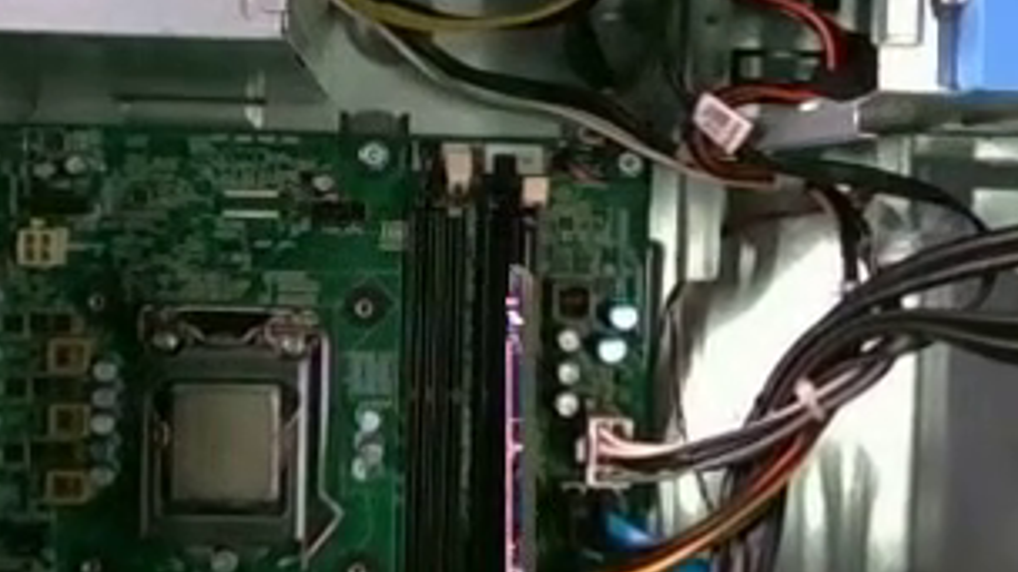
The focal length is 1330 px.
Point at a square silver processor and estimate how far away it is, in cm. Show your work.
Pixel: (226, 436)
Endpoints: (227, 383), (227, 510)
Apparent size = 510 - 383 = 127 px
Physical size: about 3.6 cm
Distance from the camera = focal length * physical size / apparent size = 1330 * 3.6 / 127 = 37.7 cm
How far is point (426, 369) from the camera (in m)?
0.372
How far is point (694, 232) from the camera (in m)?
0.382
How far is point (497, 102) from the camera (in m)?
0.384
